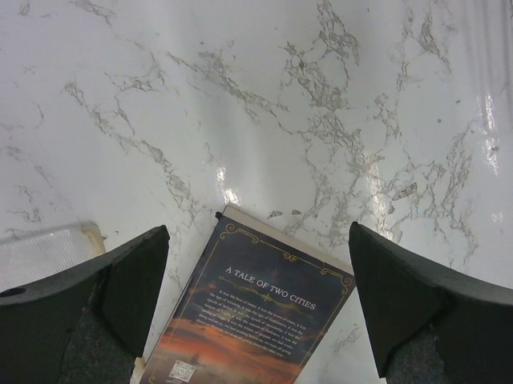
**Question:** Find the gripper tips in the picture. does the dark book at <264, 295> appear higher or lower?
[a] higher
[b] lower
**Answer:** b

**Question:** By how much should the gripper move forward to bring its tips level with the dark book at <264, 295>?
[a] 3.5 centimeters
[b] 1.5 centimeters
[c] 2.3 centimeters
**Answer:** a

